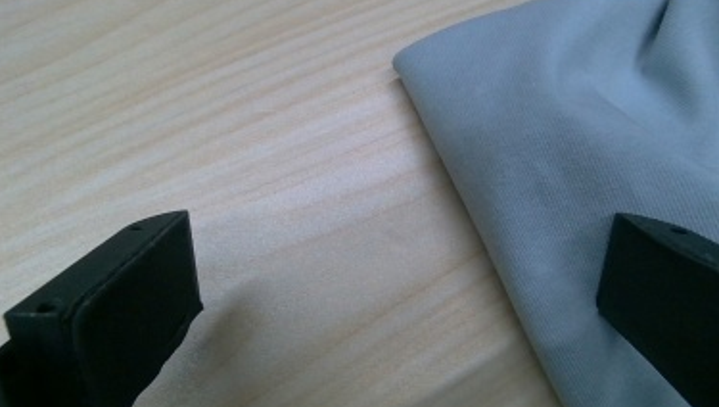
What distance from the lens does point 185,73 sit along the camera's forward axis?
0.451 feet

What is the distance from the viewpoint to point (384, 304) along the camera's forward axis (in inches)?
4.18

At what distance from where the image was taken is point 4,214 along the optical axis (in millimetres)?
115

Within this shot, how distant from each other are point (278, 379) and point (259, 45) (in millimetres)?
107

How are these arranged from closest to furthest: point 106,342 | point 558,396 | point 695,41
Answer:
point 106,342, point 558,396, point 695,41

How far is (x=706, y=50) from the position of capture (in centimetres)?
11.9

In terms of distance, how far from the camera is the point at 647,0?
0.127 m

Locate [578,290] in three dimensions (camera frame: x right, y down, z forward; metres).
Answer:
(0.048, 0.019, 0.090)

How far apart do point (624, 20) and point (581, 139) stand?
6.1cm

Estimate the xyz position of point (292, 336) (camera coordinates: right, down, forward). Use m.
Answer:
(-0.017, 0.033, 0.102)

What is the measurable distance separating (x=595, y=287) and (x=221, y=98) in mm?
117

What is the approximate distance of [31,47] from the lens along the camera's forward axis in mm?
142

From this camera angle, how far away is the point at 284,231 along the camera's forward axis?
4.49 inches

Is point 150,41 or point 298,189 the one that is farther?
point 150,41

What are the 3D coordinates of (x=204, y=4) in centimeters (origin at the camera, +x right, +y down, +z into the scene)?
(-5.7, -7.3, 15.2)

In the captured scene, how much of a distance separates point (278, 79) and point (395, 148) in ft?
0.151

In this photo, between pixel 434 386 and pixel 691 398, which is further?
pixel 434 386

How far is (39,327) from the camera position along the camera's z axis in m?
0.054

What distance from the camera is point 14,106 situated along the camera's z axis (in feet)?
0.429

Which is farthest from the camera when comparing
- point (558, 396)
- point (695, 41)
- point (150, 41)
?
point (150, 41)

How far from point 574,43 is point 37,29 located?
0.579 ft

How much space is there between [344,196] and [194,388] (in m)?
0.061

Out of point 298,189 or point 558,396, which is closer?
point 558,396
